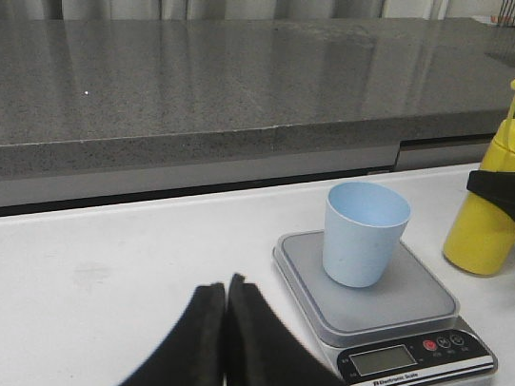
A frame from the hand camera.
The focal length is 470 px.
> If a hook dragged the cup horizontally until it reached the nearer side edge of the picture, would it move right or left?
a) right
b) left
a
> To push the bottle at pixel (484, 233) off the nearer of the photo's left and right edges, which side of it do I poke, right or left?
a) left
b) right
a
> Suppose someone rolled the cup directly at the bottle at pixel (484, 233). Would it head toward the right or left of the photo?
a) right
b) left
a
